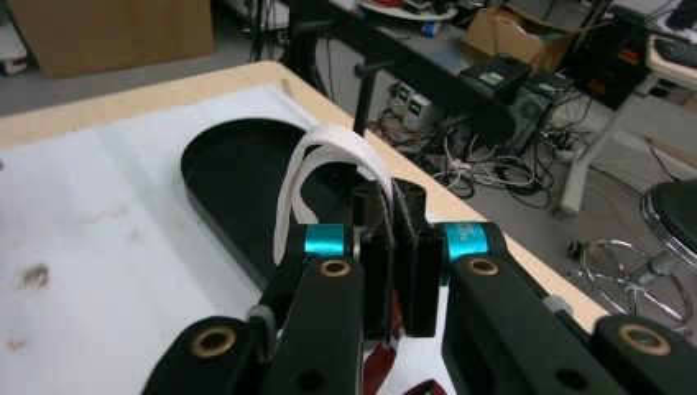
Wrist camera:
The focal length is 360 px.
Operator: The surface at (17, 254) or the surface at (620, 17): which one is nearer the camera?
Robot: The surface at (17, 254) is closest.
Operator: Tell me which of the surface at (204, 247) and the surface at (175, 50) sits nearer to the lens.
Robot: The surface at (204, 247), by the look of it.
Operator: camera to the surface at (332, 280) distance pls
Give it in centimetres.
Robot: About 6.5 centimetres.
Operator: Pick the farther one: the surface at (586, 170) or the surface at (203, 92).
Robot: the surface at (586, 170)
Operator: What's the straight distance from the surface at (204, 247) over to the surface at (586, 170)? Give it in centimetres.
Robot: Estimated: 177.5 centimetres.
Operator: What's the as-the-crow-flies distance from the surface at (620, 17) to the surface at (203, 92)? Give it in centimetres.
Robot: I get 267.0 centimetres.
